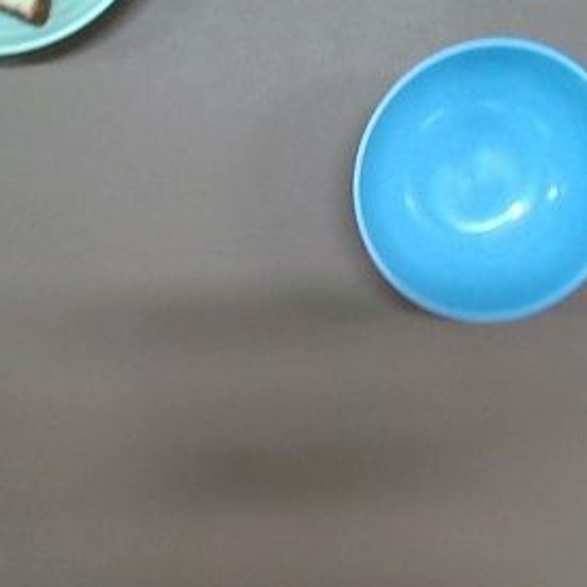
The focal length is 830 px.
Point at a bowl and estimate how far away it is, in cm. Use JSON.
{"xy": [494, 154], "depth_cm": 43.5}
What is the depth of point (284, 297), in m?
0.470
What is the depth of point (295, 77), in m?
0.436
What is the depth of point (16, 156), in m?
0.447
